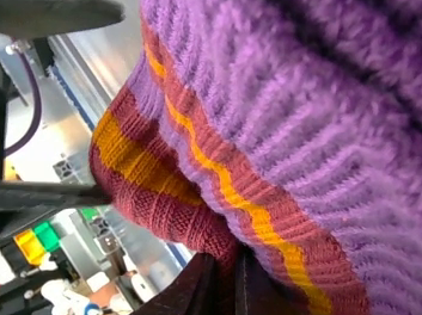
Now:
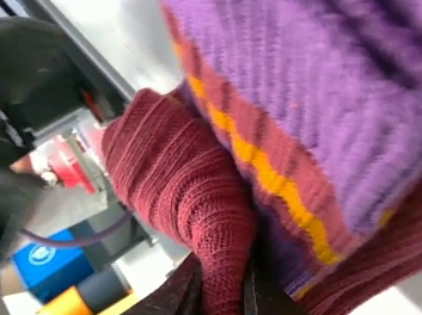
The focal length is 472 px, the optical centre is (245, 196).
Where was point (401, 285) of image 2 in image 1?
out of view
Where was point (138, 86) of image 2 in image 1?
[75, 38]
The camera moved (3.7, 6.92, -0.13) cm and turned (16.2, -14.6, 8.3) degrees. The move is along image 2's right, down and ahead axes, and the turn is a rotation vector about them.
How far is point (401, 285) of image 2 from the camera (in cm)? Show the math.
Same point in image 1: out of view, so can't triangulate
Depth by eye: about 14.7 cm
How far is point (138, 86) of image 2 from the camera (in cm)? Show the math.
Same point in image 1: (75, 38)
Lens distortion: small
With the camera's turn undone = (75, 38) rotated by (-16.2, 14.6, -8.3) degrees = (197, 197)
Disparity in y = 197 - 86 = 111 px
Pixels from centre = 197 - 196 = 1 px
Depth = (focal length * move down - pixels from centre * move ahead) / disparity = (472 * 6.92 - 1 * (-0.13)) / 111 = (3266.24 - (-0.13)) / 111 = 3266.37 / 111 = 29.4 cm
